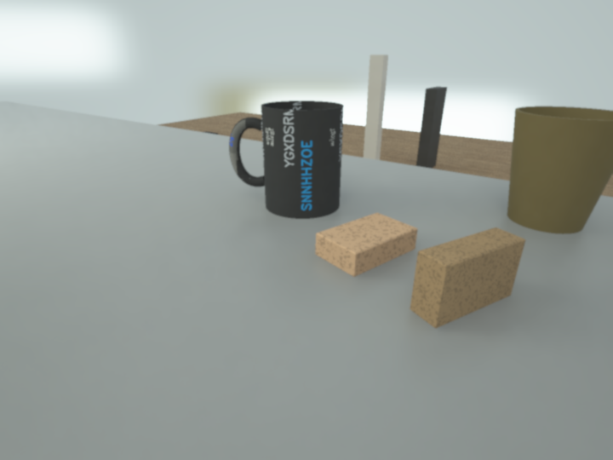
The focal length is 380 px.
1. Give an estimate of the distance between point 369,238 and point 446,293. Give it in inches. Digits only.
3.0
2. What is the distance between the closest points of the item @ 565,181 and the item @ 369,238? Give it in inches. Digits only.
4.3
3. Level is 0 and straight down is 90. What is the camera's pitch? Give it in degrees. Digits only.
25
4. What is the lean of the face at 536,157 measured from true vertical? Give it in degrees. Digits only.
8
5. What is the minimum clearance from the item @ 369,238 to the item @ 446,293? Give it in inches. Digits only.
1.7
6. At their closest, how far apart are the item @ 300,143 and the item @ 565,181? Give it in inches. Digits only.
5.5
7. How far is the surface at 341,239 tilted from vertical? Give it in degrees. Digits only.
89
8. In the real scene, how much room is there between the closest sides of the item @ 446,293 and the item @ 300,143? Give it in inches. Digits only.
5.6
